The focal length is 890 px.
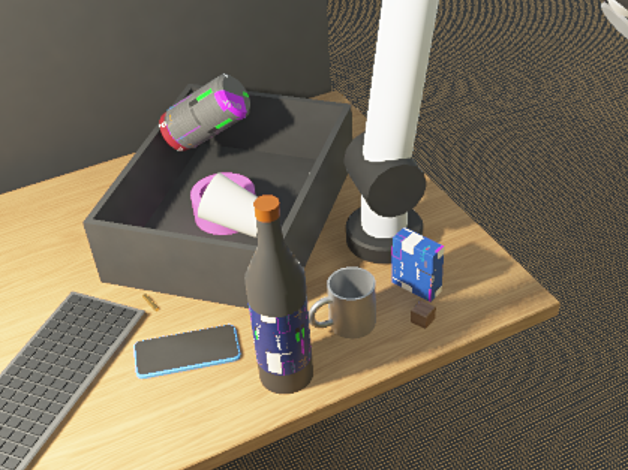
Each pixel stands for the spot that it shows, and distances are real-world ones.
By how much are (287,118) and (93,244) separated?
42.7 cm

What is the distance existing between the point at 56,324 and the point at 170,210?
308 millimetres

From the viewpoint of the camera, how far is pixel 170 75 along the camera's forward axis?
1.674 m

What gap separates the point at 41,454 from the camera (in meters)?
1.147

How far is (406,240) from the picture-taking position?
1297 mm

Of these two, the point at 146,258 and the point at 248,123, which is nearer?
the point at 146,258

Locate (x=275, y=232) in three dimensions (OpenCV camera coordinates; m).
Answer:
(-0.046, -0.002, 1.052)

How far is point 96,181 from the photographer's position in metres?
1.606

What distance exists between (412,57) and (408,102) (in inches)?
2.67

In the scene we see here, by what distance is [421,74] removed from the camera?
1231mm

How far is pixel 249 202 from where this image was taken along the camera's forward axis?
4.515 ft

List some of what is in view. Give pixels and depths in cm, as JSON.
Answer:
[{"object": "mug", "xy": [348, 310], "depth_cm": 124.1}, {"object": "bottle", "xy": [278, 306], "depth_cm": 109.5}, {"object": "cup", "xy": [228, 205], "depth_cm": 137.1}, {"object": "box", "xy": [417, 264], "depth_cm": 129.9}]

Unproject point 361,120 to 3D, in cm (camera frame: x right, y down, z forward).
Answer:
(9.2, -21.8, 171.6)

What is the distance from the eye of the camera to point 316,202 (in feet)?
4.642

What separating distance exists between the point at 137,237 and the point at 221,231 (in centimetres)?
18.9

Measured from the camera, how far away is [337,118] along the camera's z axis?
150.3 centimetres
